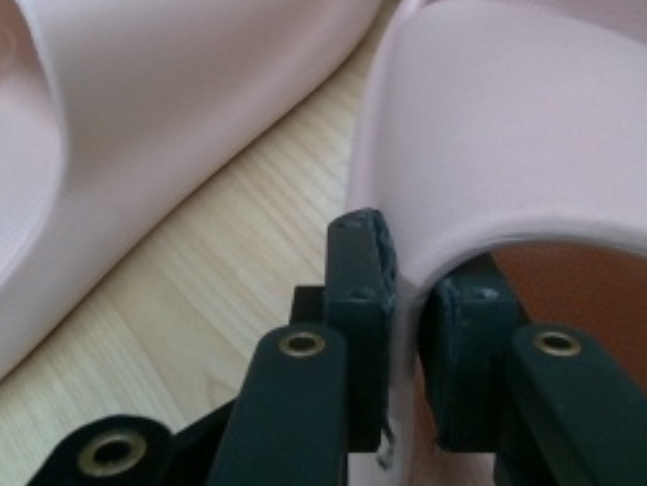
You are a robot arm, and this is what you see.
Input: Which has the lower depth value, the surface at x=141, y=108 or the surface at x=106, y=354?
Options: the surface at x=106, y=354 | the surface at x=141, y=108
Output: the surface at x=141, y=108
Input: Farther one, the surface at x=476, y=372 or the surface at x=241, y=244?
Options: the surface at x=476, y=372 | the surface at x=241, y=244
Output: the surface at x=241, y=244
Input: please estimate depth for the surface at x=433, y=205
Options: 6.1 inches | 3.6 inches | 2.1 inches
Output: 3.6 inches
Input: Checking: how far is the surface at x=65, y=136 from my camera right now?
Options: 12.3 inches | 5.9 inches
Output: 5.9 inches
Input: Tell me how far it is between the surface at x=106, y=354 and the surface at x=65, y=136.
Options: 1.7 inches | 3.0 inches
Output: 3.0 inches
